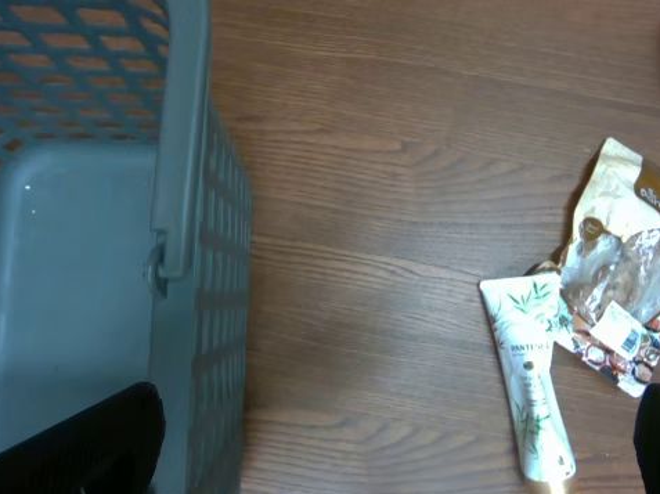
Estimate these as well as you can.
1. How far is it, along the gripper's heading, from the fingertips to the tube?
293 mm
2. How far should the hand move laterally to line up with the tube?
130 mm to the right
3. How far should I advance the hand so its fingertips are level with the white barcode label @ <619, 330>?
287 mm
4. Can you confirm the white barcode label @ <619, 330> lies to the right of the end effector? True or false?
True
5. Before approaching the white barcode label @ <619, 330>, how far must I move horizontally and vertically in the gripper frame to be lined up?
222 mm to the right / 190 mm down
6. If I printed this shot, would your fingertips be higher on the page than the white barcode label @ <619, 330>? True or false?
False
